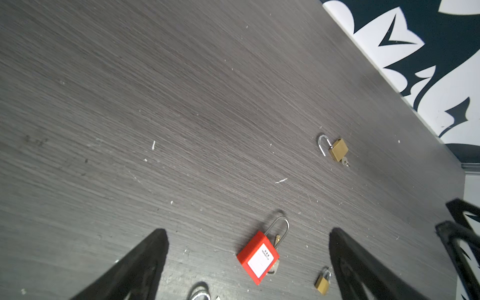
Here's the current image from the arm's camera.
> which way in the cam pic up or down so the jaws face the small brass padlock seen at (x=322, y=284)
Down.
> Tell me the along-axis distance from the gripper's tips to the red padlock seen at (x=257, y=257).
Roughly 7.3cm.
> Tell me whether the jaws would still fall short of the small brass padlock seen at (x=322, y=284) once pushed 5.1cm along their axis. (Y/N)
Y.
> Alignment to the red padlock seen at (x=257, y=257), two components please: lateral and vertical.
1.6cm right / 13.8cm down.
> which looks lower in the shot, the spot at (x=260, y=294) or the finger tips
The spot at (x=260, y=294).
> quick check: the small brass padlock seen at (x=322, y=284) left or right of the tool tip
Right.
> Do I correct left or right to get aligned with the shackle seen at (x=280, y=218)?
Right.
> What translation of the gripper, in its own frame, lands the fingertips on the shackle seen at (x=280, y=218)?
5.4cm right / 12.0cm down / 11.7cm forward.
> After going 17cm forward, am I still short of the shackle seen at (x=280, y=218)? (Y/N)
N.
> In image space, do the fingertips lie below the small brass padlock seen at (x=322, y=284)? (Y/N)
N.
